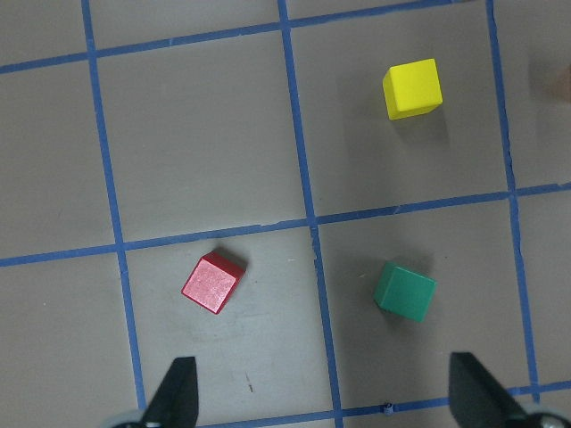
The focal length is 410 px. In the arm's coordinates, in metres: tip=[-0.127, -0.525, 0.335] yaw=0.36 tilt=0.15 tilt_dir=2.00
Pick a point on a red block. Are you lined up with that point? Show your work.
Red block: at (211, 284)
Spot straight below the gripper: (304, 272)
Error right in the picture ≈ -0.104 m
Error up in the picture ≈ -0.008 m
Picture right, in the arm's axes = (cos(yaw), sin(yaw)) = (cos(0.36), sin(0.36)) = (0.936, 0.352)
Picture up, in the arm's axes = (-sin(yaw), cos(yaw)) = (-0.352, 0.936)
Move = error right × picture right + error up × picture up = -0.104 × (0.936, 0.352) + (-0.008) × (-0.352, 0.936) = (-0.095, -0.044) m
Target = tip + move = (-0.127, -0.525) + (-0.095, -0.044) = (-0.222, -0.569) m
Distance to move = √((-0.095)² + (-0.044)²) = 0.105 m
Lined up (within 0.02 m)? 0.105 ≥ 0.02, so no
